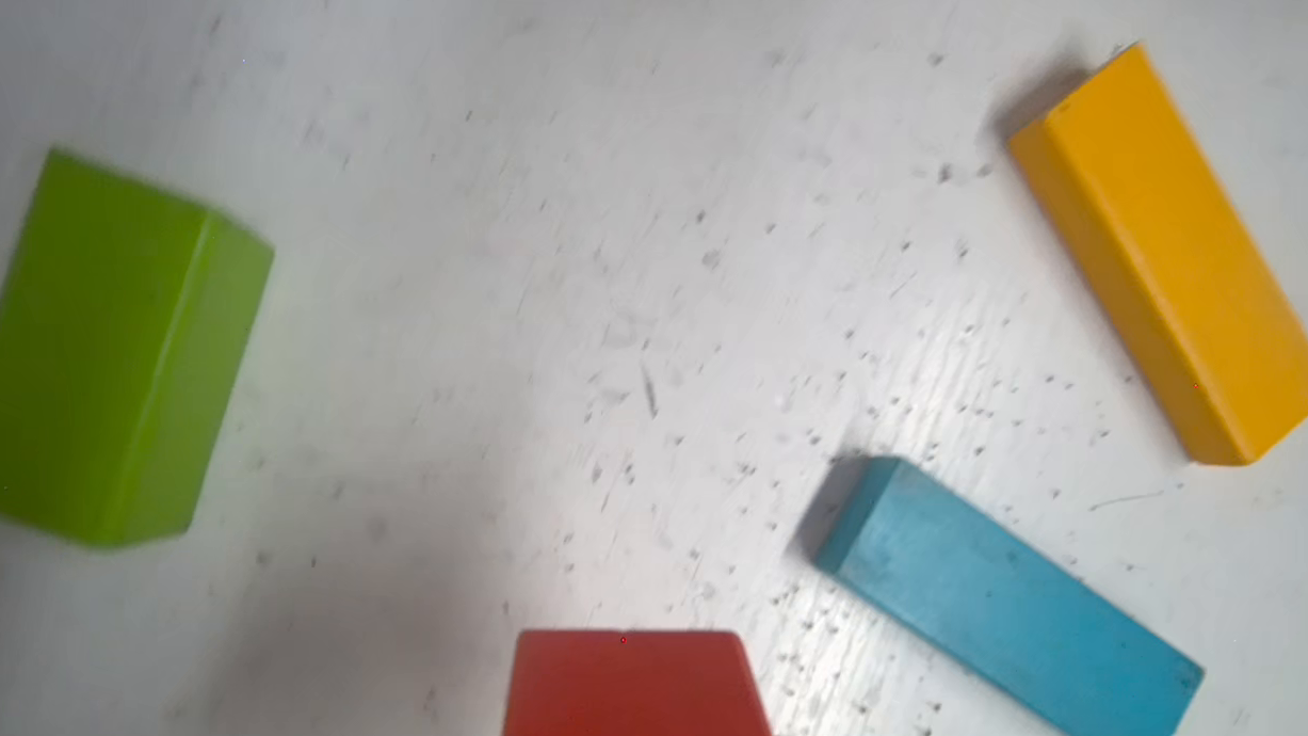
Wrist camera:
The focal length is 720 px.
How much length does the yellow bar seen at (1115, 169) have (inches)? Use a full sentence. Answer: The longest side of the yellow bar seen at (1115, 169) is approximately 3.5 in.
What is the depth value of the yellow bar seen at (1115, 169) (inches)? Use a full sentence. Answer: The depth of the yellow bar seen at (1115, 169) is 6.3 in.
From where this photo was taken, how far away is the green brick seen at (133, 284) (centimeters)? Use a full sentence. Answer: The distance from the camera to the green brick seen at (133, 284) is 12.6 cm.
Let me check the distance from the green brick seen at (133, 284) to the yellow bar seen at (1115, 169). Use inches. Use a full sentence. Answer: A straight line from the green brick seen at (133, 284) to the yellow bar seen at (1115, 169) would be 7.9 in long.
